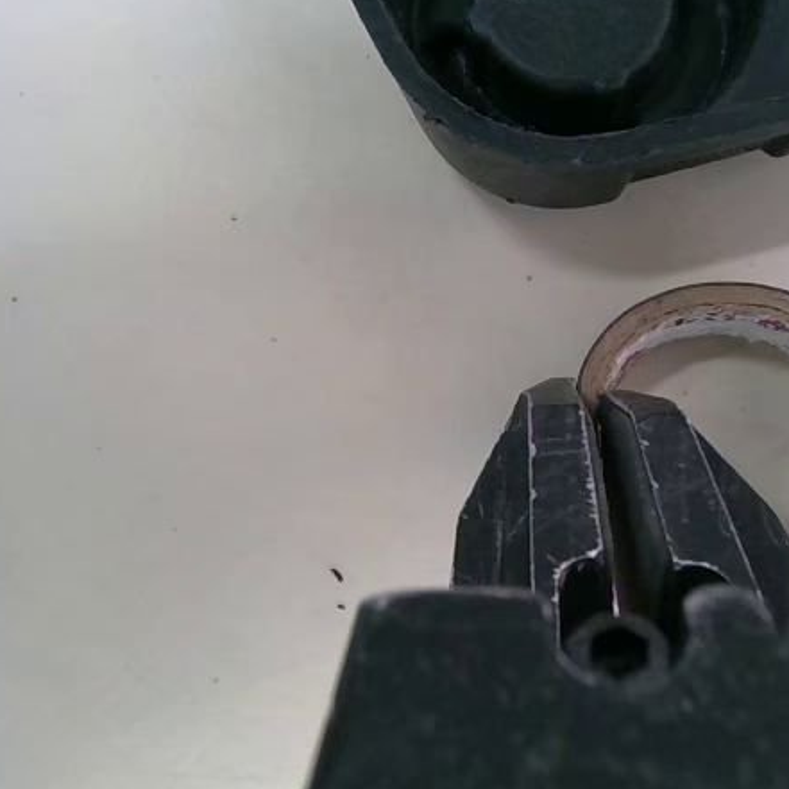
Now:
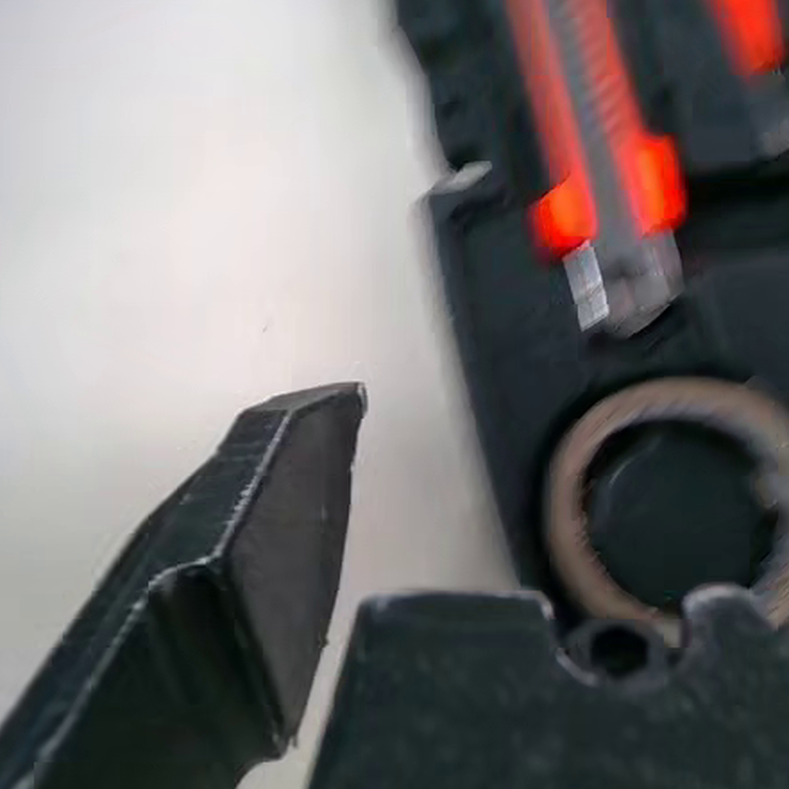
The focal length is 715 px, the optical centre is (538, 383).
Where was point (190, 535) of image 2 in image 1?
on the gripper
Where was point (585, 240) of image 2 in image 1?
out of view
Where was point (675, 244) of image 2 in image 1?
out of view
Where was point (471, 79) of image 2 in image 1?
out of view
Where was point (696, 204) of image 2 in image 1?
out of view
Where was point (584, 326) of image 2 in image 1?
out of view
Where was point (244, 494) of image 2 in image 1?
on the gripper
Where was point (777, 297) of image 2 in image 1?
out of view
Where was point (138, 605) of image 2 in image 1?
on the gripper
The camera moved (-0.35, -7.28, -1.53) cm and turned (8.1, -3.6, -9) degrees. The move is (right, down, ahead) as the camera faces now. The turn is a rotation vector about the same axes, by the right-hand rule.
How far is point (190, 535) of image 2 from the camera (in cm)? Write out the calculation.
In image 1: it moves with the camera, so can't triangulate
Estimated depth ≈ 6.1 cm
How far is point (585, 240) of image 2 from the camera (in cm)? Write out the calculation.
In image 1: out of view, so can't triangulate
Estimated depth ≈ 14.0 cm
